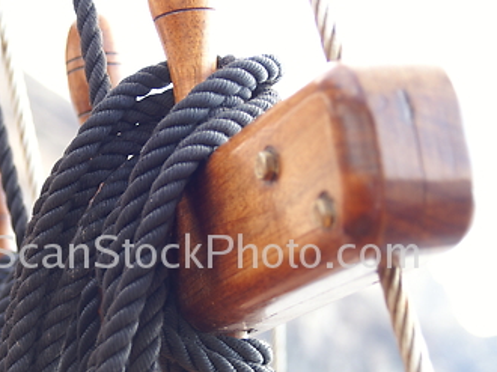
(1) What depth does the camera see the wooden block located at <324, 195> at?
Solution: That's 56.9cm.
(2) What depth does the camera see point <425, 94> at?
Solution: That's 56.7cm.
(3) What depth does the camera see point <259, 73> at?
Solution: That's 70.8cm.
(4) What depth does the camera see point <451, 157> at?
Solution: That's 56.3cm.
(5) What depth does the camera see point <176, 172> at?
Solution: That's 66.3cm.
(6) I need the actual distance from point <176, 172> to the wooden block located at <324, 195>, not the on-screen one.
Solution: My estimate is 12.5cm.
